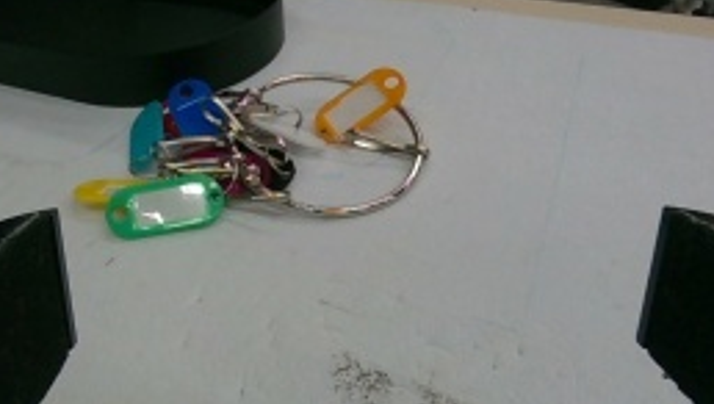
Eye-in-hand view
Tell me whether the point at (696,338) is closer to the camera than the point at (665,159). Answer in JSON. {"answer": true}
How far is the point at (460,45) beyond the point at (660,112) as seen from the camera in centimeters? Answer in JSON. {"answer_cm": 5.7}
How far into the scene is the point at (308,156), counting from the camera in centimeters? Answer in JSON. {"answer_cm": 27.7}
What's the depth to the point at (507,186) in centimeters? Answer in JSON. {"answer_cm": 26.1}
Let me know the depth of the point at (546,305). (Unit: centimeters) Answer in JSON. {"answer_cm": 21.1}
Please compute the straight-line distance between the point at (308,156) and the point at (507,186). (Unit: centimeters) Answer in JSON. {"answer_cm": 8.8}
